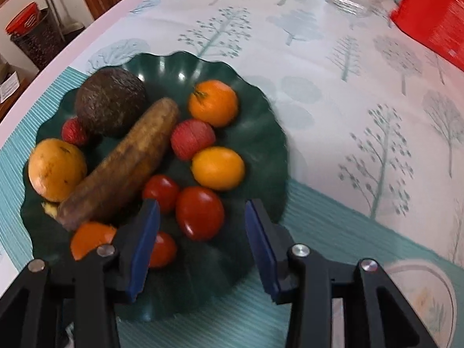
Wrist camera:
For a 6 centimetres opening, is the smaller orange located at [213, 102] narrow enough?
yes
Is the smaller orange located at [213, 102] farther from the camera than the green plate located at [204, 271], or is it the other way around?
the smaller orange
